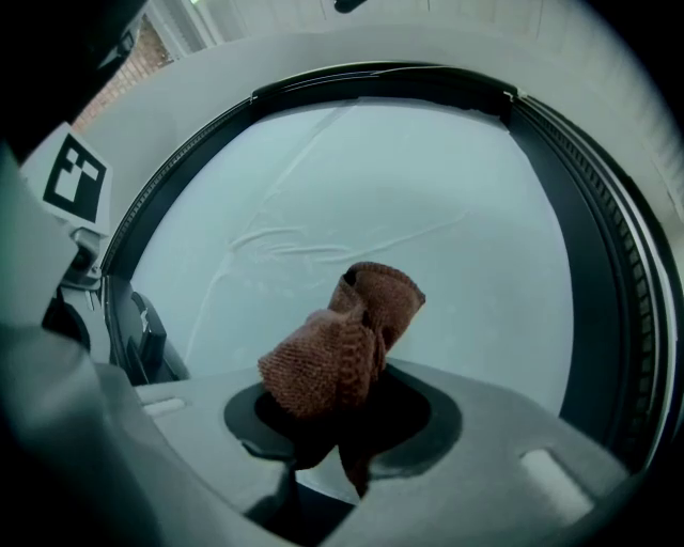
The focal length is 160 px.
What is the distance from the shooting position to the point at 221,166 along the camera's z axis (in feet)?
0.99

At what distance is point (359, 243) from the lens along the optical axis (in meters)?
0.14

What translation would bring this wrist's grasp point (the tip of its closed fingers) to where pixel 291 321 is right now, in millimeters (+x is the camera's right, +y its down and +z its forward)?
(-37, -15, 18)

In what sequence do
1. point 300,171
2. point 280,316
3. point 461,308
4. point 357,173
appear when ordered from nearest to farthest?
1. point 461,308
2. point 280,316
3. point 357,173
4. point 300,171

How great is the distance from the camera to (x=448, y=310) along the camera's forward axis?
10.8 cm

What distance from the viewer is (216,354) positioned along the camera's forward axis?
0.403ft

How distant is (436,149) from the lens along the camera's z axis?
189 mm

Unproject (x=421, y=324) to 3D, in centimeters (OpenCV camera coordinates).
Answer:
(5.5, 3.7, 10.8)

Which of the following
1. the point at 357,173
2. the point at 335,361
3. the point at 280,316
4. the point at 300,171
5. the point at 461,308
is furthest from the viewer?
the point at 300,171

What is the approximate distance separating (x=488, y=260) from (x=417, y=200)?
91 millimetres

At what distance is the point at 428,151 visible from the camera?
189mm

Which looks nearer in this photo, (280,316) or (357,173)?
(280,316)

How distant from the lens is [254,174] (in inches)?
9.25

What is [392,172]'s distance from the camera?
0.18 m

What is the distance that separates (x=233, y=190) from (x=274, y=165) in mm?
83

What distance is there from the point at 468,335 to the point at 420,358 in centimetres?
4.1

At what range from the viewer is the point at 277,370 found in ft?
0.21

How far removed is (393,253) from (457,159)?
0.19m

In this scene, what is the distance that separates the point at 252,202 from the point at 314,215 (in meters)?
0.11

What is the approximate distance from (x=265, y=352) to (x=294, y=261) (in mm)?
83

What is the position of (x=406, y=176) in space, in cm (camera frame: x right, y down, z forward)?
(7.4, -11.6, 17.0)

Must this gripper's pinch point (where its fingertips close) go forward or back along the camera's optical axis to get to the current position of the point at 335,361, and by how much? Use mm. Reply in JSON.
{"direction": "back", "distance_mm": 45}

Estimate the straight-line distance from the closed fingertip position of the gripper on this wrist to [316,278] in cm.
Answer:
6.0

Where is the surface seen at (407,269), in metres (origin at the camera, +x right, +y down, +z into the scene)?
(0.051, -0.003, 0.126)

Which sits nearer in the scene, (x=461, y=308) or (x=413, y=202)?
(x=461, y=308)

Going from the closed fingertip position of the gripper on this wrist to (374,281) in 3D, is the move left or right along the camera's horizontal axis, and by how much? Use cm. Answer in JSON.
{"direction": "right", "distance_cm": 2.2}

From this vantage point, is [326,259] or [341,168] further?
[341,168]
